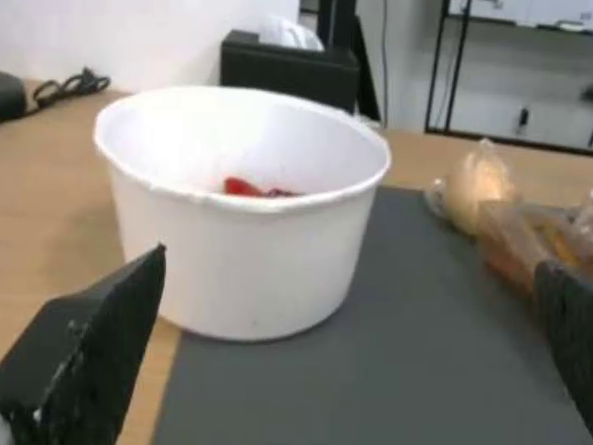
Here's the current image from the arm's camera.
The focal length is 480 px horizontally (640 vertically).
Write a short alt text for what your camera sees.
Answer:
A white bowl with something red inside sits on a table beside some clear plastic-wrapped items, framed by two dark gripper fingers.
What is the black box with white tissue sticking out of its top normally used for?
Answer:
Dispensing tissues
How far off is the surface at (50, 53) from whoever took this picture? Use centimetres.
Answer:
84.8
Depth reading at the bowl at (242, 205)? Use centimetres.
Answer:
29.2
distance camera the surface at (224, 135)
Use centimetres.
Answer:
49.3
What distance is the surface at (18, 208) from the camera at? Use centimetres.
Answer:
48.1
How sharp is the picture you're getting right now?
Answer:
The image is rather soft and blurry, with little fine detail visible.
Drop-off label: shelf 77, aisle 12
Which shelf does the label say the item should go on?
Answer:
Shelf 77
